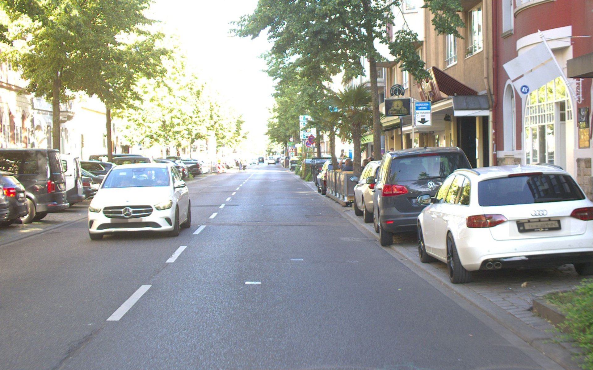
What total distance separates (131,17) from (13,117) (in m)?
15.9

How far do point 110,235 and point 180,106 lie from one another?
187ft

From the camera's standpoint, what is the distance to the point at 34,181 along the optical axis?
2742cm

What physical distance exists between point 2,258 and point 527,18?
1545 centimetres

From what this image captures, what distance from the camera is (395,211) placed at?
61.0ft

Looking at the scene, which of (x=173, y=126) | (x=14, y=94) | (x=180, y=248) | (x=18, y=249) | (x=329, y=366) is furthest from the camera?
(x=173, y=126)

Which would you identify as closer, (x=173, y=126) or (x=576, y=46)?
(x=576, y=46)

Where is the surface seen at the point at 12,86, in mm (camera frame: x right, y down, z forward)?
(-13559, -4521, 50891)

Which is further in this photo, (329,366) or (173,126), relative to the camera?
(173,126)

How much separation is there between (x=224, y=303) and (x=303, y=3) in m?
22.4

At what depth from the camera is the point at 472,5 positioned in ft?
122

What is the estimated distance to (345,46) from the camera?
3025 centimetres

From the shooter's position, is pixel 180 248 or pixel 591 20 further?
pixel 591 20

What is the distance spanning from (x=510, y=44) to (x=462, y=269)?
2029 cm

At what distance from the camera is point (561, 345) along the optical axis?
8584mm

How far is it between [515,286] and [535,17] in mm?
15374

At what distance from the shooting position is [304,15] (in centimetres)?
2962

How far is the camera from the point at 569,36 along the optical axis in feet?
81.7

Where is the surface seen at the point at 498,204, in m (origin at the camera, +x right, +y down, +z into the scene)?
(2.37, 0.27, 12.30)

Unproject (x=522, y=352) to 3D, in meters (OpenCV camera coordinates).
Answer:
(1.82, 1.36, 8.43)

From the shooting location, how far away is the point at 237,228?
2351 cm

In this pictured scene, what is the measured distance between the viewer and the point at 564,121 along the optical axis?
86.1 feet

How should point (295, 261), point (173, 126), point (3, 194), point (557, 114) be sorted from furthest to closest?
point (173, 126), point (557, 114), point (3, 194), point (295, 261)
